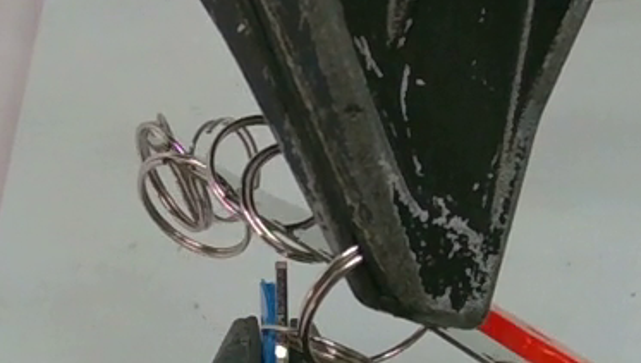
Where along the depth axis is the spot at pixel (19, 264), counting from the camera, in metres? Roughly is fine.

0.63 metres.

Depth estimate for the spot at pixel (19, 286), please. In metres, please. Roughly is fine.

0.62 metres.

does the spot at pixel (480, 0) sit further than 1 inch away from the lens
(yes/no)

Yes.

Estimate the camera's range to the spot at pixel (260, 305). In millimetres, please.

472 millimetres.

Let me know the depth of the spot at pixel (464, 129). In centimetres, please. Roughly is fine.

9 centimetres.

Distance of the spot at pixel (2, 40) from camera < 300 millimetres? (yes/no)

No.

